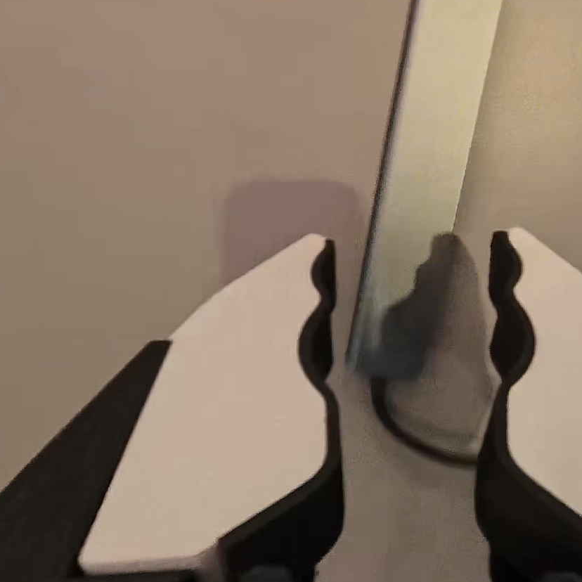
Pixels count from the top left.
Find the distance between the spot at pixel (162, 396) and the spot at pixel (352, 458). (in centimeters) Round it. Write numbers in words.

Fifteen centimetres

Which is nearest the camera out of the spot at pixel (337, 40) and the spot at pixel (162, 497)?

The spot at pixel (162, 497)

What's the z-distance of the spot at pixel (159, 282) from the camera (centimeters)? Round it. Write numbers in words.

Twenty-two centimetres

